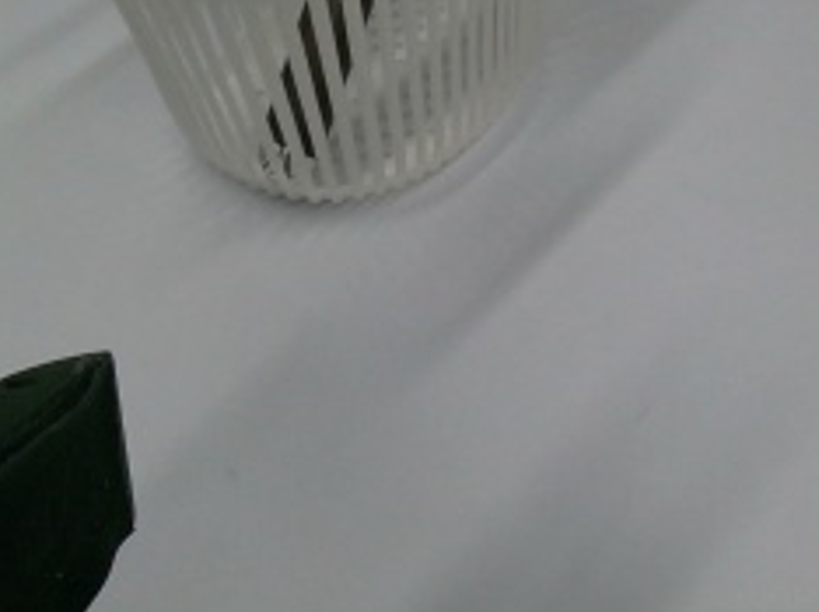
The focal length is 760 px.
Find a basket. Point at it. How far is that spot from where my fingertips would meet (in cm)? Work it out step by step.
Where the fingertips would meet: pixel (509, 428), depth: about 11.4 cm
Basket: pixel (330, 68), depth: about 18.7 cm
Forward = object depth - fingertip depth = 18.7 - 11.4 = 7.3 cm
Right of the fingertips: about -3.8 cm
Down from the fingertips: about -8.4 cm
Distance = sqrt(forward^2 + right^2 + down^2) = sqrt(7.3^2 + (-3.8)^2 + (-8.4)^2) = 11.8 cm
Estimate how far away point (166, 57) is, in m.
0.200
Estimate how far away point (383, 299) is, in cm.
22.1
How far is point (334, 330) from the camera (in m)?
0.216
